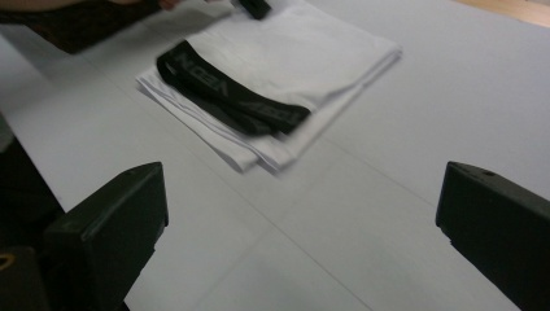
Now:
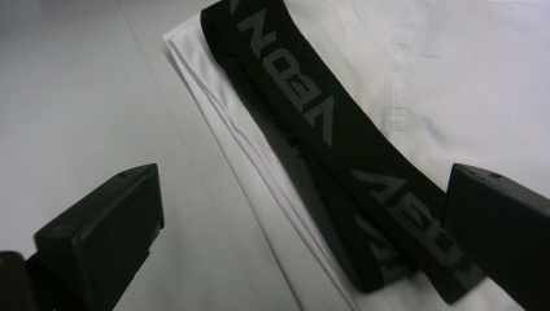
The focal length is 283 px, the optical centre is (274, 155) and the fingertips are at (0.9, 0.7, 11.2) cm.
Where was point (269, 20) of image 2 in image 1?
[188, 55]
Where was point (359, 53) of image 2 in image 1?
[235, 64]
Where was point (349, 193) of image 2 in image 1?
[239, 109]
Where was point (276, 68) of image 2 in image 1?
[196, 73]
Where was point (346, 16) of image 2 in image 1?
[226, 52]
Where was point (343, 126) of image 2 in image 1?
[232, 89]
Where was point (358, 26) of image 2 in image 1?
[232, 55]
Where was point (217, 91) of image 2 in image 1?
[170, 94]
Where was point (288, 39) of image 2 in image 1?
[199, 62]
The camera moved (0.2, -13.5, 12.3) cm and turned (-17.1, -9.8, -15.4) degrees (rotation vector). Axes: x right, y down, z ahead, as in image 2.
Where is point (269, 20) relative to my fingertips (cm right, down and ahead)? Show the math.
Match in image 1: (188, 55)
Lens distortion: small
With the camera's turn undone = (188, 55) rotated by (17.1, 9.8, 15.4) degrees = (274, -66)
Parallax in y = -66 − 20 = -86 px
Pixels from centre = -66 − 155 = -221 px
Depth = (focal length × move down − pixels from centre × move ahead) / parallax = (283 × (-13.5) − (-221) × 12.3) / (-86) = (-3820.5 − (-2718.3)) / (-86) = -1102.2 / (-86) = 12.8 cm
Right of the camera = (x − centre x) × depth / focal length = (269 − 274) × 12.8 / 283 = -0.2 cm
Down from the camera = (y − centre y) × depth / focal length = (20 − 155) × 12.8 / 283 = -6.1 cm
From the fingertips = (right, down, depth) − fingertips = (-0.2, -6.1, 12.8) − (0.9, 0.7, 11.2) = (-1.1, -6.8, 1.6) cm
Between the fingers? no
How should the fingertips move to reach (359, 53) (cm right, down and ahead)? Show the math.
Match in image 1: (235, 64)
Lens distortion: small
With the camera's turn undone = (235, 64) rotated by (17.1, 9.8, 15.4) degrees = (323, -43)
Parallax in y = -43 − 53 = -96 px
Pixels from centre = -43 − 155 = -198 px
Depth = (focal length × move down − pixels from centre × move ahead) / parallax = (283 × (-13.5) − (-198) × 12.3) / (-96) = (-3820.5 − (-2435.4)) / (-96) = -1385.1 / (-96) = 14.4 cm
Right of the camera = (x − centre x) × depth / focal length = (359 − 274) × 14.4 / 283 = 4.3 cm
Down from the camera = (y − centre y) × depth / focal length = (53 − 155) × 14.4 / 283 = -5.2 cm
From the fingertips = (right, down, depth) − fingertips = (4.3, -5.2, 14.4) − (0.9, 0.7, 11.2) = (3.4, -5.9, 3.2) cm
Between the fingers? no
